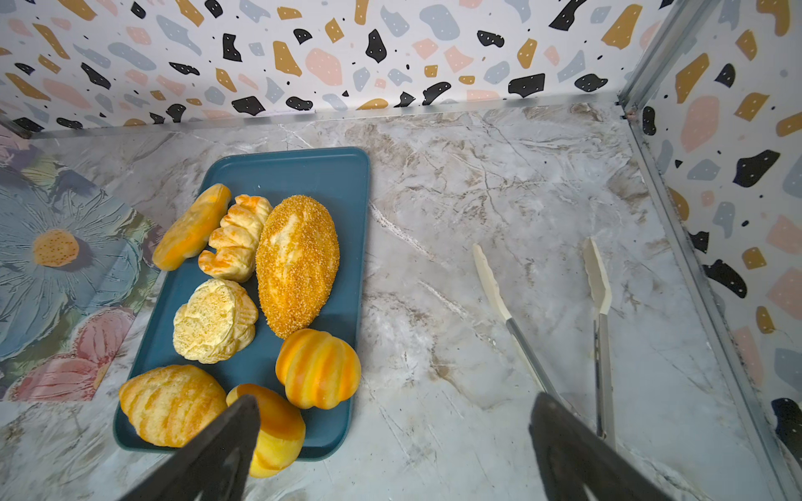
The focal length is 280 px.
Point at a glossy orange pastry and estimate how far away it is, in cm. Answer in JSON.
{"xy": [318, 368], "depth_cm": 26.4}
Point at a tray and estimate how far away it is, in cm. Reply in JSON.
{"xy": [327, 174], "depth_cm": 43.4}
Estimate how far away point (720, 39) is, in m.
0.339
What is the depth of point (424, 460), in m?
0.272
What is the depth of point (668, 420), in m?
0.263
